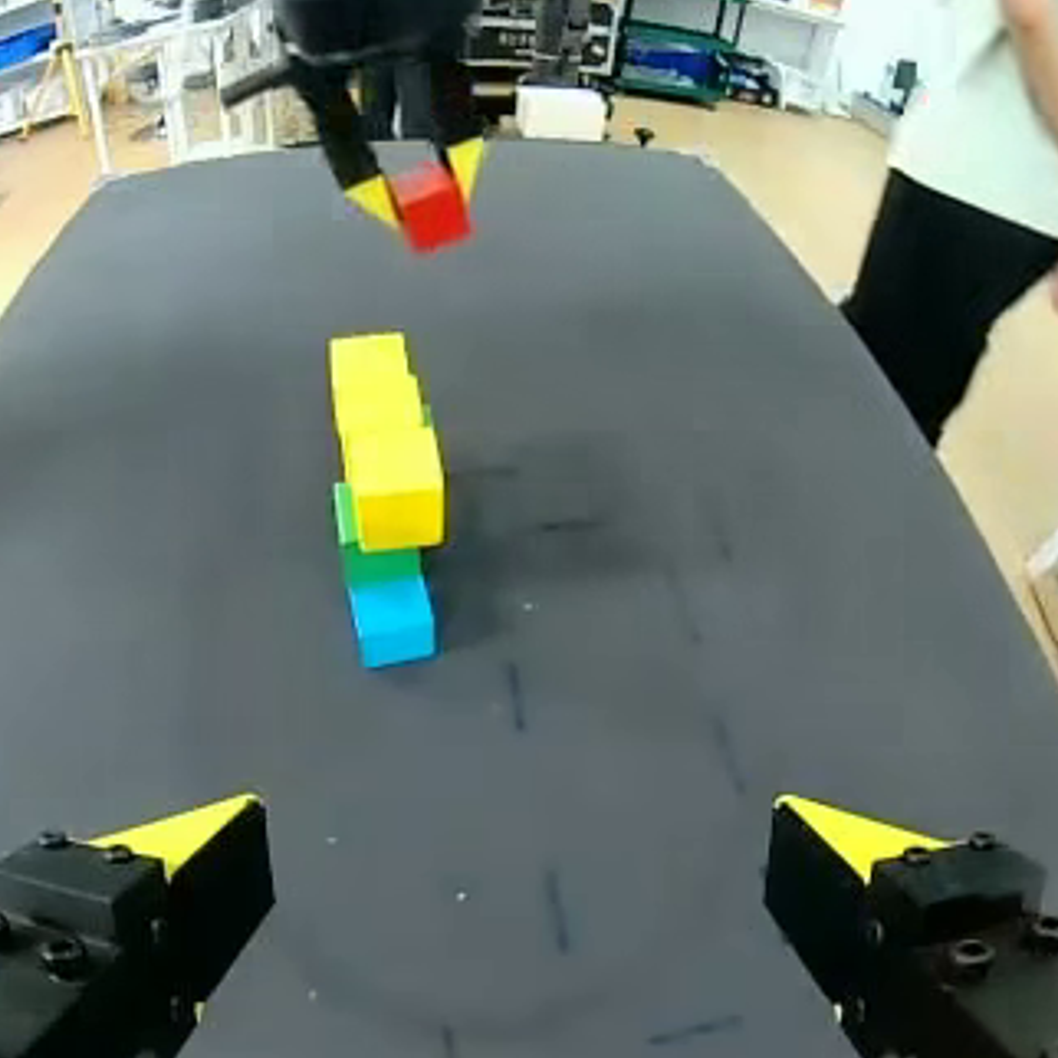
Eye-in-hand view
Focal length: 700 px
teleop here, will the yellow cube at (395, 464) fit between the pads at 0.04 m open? yes
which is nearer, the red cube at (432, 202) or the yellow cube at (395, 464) the yellow cube
